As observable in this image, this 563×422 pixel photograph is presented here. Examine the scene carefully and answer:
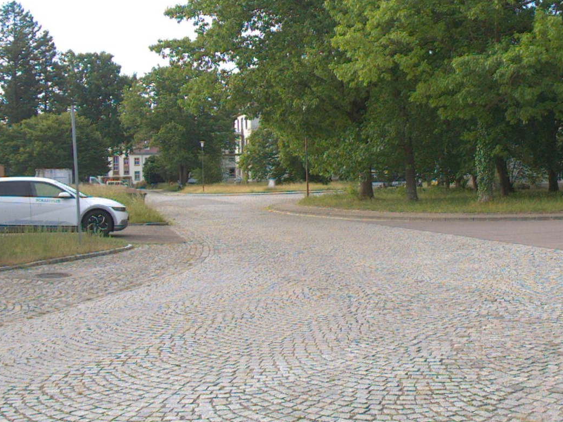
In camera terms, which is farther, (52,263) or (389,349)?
(52,263)

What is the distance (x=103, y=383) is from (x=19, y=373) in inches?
37.5

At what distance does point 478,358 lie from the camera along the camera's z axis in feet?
23.1

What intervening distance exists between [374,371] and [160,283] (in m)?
8.09

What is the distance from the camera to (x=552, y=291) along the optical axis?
10.5 meters

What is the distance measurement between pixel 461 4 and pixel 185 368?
2629 centimetres

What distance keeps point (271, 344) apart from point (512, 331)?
2.27m

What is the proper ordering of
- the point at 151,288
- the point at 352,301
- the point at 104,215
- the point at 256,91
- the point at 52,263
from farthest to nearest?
the point at 256,91 → the point at 104,215 → the point at 52,263 → the point at 151,288 → the point at 352,301

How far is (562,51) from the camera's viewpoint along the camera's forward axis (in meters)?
25.8

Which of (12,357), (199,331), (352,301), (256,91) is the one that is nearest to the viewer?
(12,357)

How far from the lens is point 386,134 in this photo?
3554cm

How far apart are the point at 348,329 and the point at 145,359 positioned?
2002 mm

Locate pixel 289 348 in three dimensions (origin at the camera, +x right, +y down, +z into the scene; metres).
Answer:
(0.08, 1.14, 7.72)

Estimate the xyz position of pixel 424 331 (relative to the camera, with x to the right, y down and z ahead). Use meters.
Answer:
(1.38, 1.10, 8.41)

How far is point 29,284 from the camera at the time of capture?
14.9 meters

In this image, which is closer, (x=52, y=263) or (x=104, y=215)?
(x=52, y=263)

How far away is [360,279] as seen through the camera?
1291 centimetres

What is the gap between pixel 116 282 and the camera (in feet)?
48.9

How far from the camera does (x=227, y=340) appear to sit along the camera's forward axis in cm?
830

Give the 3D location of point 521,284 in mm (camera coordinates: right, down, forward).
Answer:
(3087, 910, 11102)

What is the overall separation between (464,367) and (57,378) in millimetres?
3151

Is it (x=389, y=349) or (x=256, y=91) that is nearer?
(x=389, y=349)

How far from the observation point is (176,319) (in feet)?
32.1
